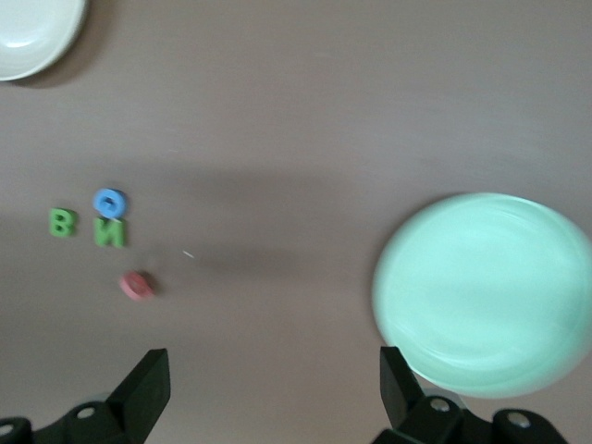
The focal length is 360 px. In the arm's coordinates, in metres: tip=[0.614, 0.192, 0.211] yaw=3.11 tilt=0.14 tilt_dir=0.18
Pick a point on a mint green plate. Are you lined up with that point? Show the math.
Mint green plate: at (482, 291)
Spot straight below the gripper: (313, 250)
Gap right in the picture: about 0.171 m
Gap up in the picture: about -0.039 m
Picture right, in the arm's axes = (cos(yaw), sin(yaw)) = (cos(3.11), sin(3.11)) = (-1.000, 0.032)
Picture up, in the arm's axes = (-sin(yaw), cos(yaw)) = (-0.032, -1.000)
Move = gap right * picture right + gap up * picture up = 0.171 * (-1.000, 0.032) + (-0.039) * (-0.032, -1.000) = (-0.170, 0.044) m
Goal = tip + move = (0.614, 0.192) + (-0.170, 0.044) = (0.444, 0.236) m
Length of the move = sqrt((-0.170)^2 + 0.044^2) = 0.176 m
Lined up (within 0.02 m)? 0.176 >= 0.02, so no
